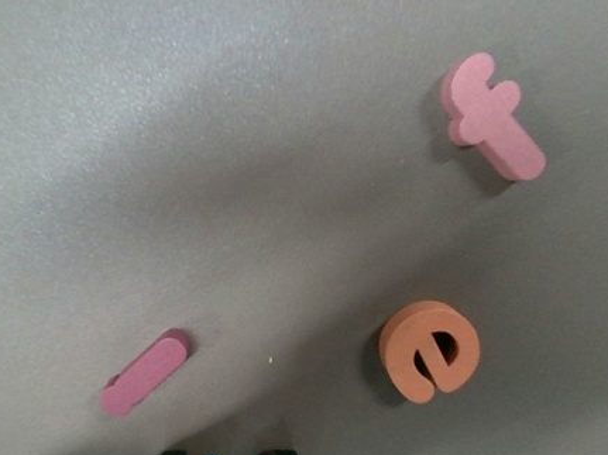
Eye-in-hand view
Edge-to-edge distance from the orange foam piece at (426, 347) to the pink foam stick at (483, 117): 35 millimeters
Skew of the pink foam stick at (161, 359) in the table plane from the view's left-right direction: 42 deg
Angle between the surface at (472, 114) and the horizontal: 2 deg
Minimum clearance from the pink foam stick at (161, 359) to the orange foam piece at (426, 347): 49 millimeters
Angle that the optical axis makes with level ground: 80 deg
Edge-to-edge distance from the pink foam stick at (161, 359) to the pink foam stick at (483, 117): 82 millimeters
